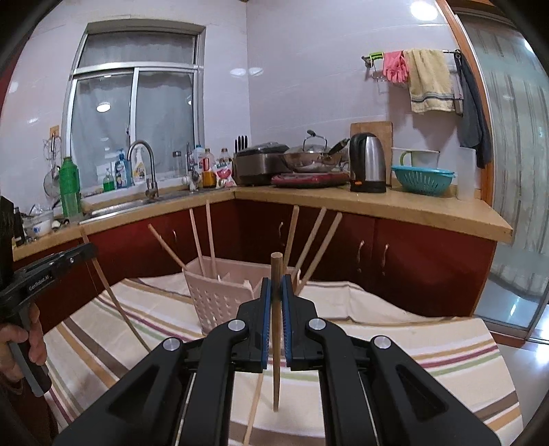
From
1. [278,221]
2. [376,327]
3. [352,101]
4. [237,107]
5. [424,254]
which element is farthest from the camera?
[237,107]

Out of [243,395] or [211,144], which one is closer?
[243,395]

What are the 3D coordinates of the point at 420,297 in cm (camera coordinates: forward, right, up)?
(49.5, 43.1, -19.7)

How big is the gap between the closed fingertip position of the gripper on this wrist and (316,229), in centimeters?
18.2

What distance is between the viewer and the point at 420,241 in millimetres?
470

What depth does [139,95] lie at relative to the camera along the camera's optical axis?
111.3cm

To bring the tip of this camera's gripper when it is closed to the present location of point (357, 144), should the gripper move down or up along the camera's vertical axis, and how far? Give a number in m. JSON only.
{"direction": "up", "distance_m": 0.345}

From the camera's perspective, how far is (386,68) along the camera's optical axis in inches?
26.89

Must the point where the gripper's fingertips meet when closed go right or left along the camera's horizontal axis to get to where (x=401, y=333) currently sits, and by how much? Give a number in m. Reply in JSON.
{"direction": "right", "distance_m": 0.237}

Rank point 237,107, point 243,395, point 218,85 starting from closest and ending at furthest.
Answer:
point 243,395, point 218,85, point 237,107

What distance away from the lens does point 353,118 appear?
1.039 m

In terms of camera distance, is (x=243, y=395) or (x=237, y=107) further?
(x=237, y=107)

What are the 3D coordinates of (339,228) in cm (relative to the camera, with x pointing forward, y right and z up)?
(65.5, 20.4, 0.9)

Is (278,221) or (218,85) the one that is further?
(218,85)

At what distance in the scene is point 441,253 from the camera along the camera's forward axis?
1.410 ft

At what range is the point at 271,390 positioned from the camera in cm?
24.2

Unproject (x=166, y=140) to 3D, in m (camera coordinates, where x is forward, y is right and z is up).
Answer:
(1.381, -0.854, 0.708)

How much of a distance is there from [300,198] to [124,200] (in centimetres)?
112.5

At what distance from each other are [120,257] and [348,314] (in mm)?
846

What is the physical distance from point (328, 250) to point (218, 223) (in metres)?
0.564

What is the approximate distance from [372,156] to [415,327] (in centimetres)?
58.7

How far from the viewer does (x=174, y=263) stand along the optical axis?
87.3cm

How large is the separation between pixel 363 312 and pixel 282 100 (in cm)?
150.2

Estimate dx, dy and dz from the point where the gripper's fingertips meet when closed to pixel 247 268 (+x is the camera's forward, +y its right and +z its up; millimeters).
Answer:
(207, -48, -24)

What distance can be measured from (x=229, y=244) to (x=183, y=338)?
75.3cm

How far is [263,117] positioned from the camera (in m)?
1.552

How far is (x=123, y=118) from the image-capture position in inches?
42.17
